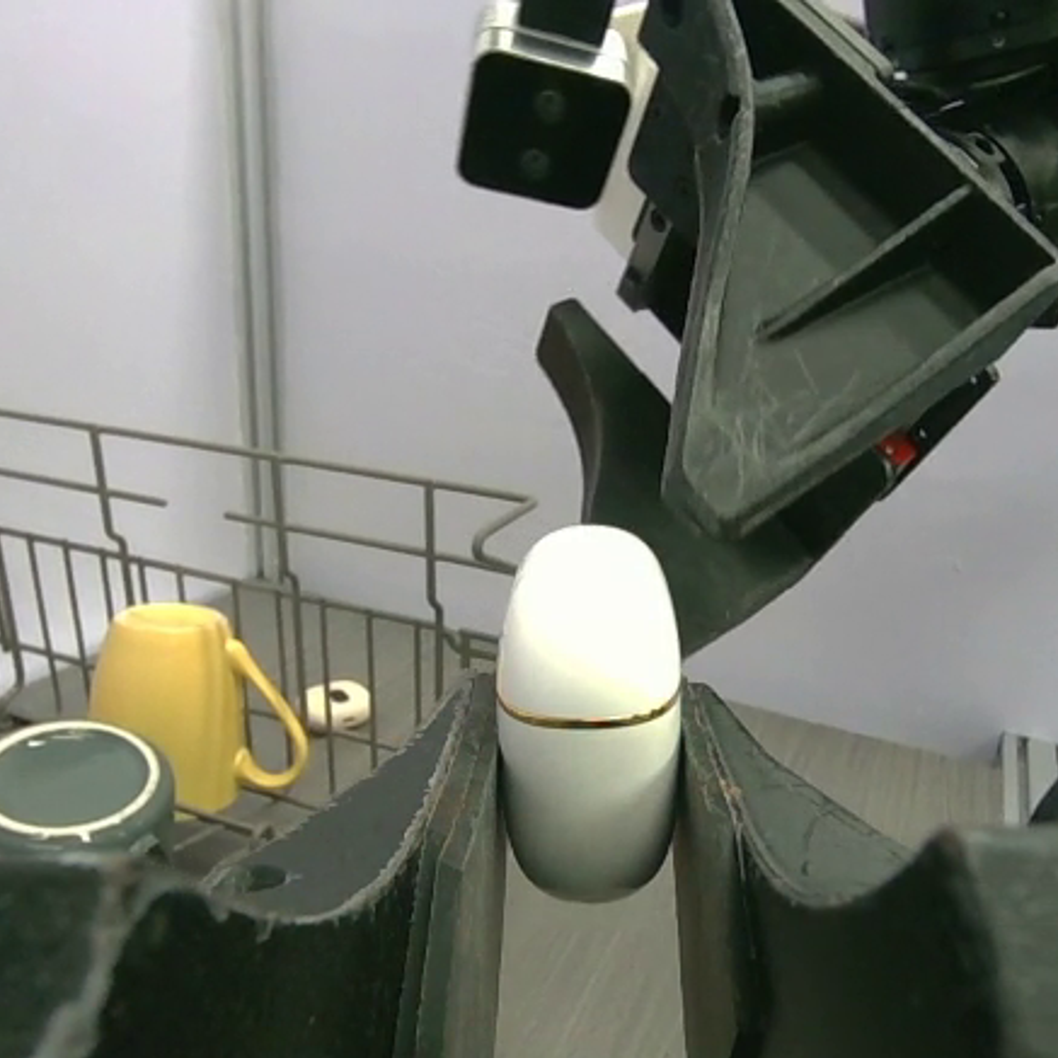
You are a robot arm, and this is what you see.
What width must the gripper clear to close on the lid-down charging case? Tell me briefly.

About 22 mm across.

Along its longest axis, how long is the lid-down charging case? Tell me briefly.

Best guess, 48 mm.

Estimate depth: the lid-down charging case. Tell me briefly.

Roughly 111 mm.

